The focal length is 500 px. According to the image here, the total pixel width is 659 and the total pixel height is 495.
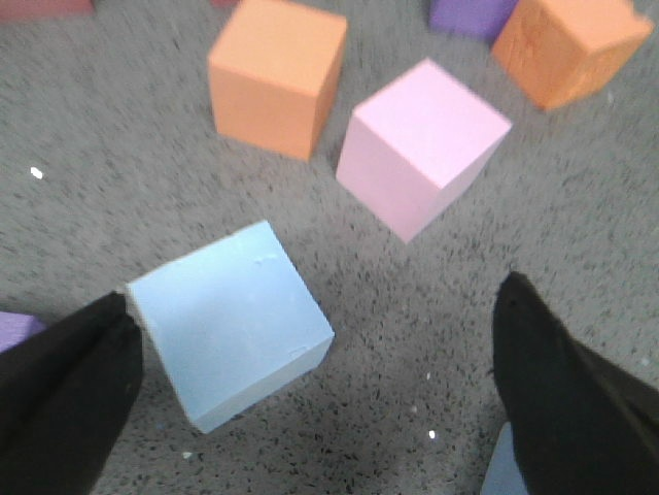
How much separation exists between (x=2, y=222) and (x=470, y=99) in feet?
0.831

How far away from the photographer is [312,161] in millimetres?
309

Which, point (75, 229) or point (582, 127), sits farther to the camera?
point (582, 127)

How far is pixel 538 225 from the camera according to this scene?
0.309m

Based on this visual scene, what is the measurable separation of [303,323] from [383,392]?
0.076m

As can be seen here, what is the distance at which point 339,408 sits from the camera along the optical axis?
9.66 inches

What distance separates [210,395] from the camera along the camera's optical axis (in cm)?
18.5

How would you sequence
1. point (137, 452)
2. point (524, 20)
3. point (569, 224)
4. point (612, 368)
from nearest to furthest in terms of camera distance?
point (612, 368)
point (137, 452)
point (569, 224)
point (524, 20)

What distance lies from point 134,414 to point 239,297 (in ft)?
0.275

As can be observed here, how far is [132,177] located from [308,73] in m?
0.117

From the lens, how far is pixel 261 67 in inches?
10.16

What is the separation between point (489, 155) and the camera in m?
0.275

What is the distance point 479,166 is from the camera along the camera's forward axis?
281 millimetres

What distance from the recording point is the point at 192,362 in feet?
0.621

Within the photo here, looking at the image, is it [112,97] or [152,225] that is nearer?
[152,225]

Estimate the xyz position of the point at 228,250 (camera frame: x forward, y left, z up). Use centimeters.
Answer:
(21.3, 4.3, -1.1)

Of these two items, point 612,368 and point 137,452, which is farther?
point 137,452

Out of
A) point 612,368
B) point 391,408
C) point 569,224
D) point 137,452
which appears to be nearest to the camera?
point 612,368

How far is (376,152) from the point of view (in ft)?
0.840

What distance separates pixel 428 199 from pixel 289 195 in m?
0.087

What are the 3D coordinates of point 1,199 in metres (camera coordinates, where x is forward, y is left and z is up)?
(0.273, 0.176, 0.013)

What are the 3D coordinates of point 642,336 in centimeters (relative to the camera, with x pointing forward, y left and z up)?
(28.3, -17.3, -6.2)

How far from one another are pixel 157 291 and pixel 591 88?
32.0 cm
